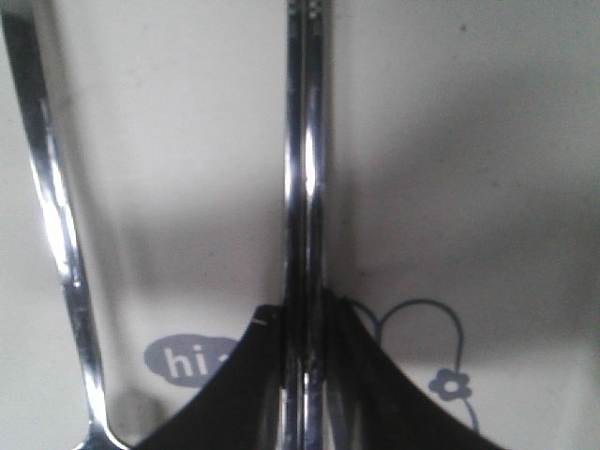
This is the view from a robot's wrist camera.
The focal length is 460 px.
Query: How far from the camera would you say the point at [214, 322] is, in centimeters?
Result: The depth is 12.9 cm.
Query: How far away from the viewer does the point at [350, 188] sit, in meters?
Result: That's 0.114 m.
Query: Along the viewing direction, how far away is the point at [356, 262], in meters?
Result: Around 0.121 m.
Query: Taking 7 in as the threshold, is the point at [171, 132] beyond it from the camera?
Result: no
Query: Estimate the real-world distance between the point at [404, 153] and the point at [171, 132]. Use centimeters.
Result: Straight line: 5.6 cm.
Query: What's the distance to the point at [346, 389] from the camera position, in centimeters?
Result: 8.3 cm, roughly.
